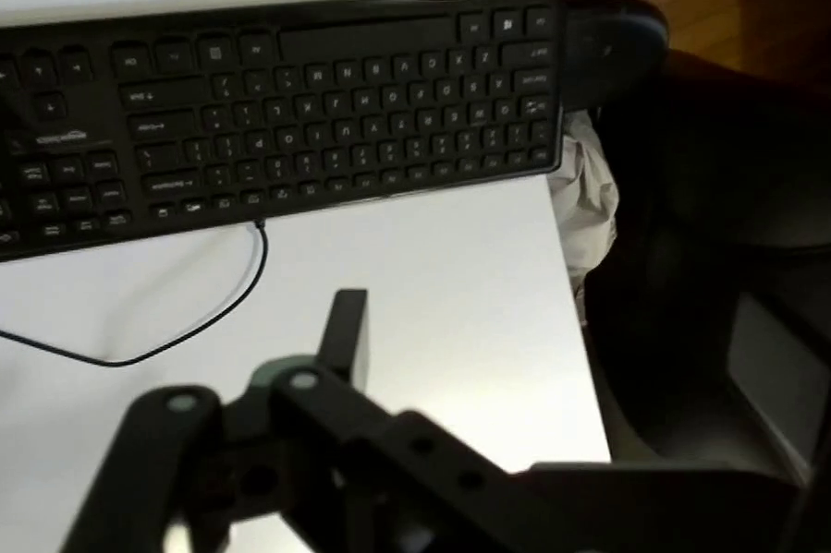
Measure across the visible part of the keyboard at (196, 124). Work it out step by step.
True span: about 13.4 cm
Opposite edges: (186, 13), (206, 226)
Span in pixels = sqrt((206 - 186)^2 + (226 - 13)^2) = 214 px
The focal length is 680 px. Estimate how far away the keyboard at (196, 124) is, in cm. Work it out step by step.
Distance from the camera = focal length * true span / span in pixels = 680 * 13.4 / 214 = 42.6 cm
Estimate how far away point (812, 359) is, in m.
0.128
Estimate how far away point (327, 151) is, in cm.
44.9
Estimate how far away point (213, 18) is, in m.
0.398
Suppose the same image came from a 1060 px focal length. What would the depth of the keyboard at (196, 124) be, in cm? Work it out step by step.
Distance from the camera = focal length * true span / span in pixels = 1060 * 13.4 / 214 = 66.4 cm
